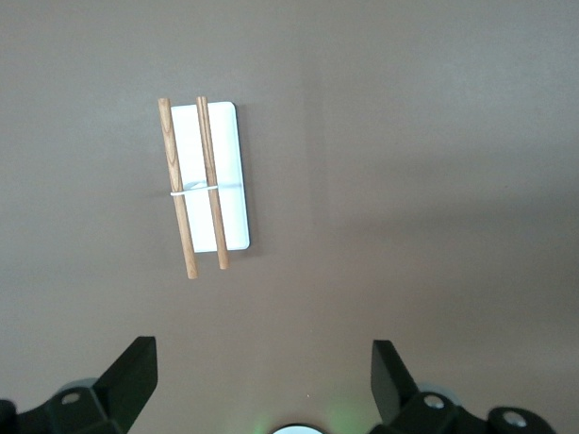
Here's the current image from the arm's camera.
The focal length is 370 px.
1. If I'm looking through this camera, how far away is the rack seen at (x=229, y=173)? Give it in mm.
591 mm
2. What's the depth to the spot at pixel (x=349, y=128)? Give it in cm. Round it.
58 cm
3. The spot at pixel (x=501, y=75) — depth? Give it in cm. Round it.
56 cm
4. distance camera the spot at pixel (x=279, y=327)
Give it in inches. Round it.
26 in
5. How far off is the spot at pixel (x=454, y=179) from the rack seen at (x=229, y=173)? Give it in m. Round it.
0.36 m
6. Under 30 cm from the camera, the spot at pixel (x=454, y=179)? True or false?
false
